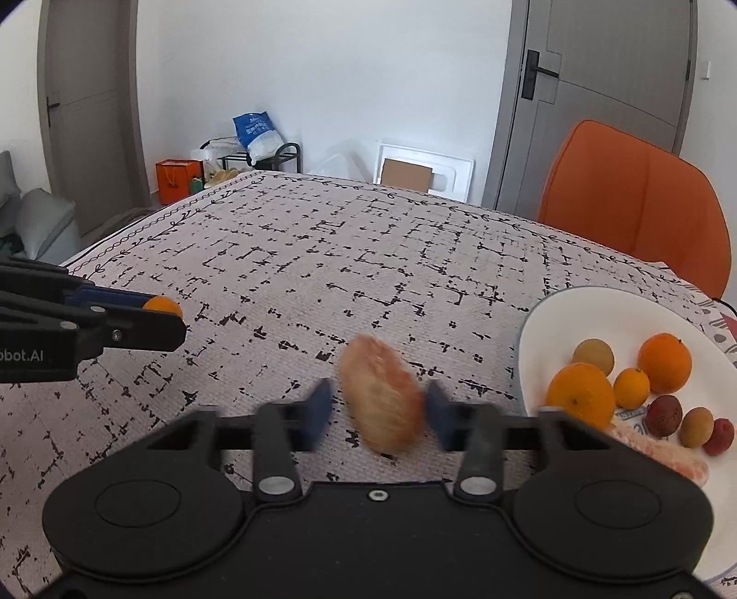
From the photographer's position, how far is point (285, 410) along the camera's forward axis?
0.09 metres

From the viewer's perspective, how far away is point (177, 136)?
6.534 feet

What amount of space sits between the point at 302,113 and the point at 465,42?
93.4cm

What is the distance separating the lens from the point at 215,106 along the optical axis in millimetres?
1767

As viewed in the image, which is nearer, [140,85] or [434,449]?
[434,449]

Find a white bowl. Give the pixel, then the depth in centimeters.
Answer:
(548, 323), 18.1 centimeters

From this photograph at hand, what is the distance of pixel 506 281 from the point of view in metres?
0.27

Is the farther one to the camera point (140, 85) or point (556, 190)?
point (140, 85)

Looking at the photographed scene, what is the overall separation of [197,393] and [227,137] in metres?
2.21

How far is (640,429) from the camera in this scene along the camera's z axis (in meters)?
0.15

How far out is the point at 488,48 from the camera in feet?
3.72

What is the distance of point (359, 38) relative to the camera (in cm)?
130.0

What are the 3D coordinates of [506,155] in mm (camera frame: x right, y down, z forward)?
(581, -669, 1380)

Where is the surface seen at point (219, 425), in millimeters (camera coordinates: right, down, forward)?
(-41, 31, 77)

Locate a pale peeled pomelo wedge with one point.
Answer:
(381, 400)

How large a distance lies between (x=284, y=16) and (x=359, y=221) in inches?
71.44

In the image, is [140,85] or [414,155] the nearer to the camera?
[414,155]

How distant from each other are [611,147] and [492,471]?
68.9 centimetres

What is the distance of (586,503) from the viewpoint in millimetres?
45
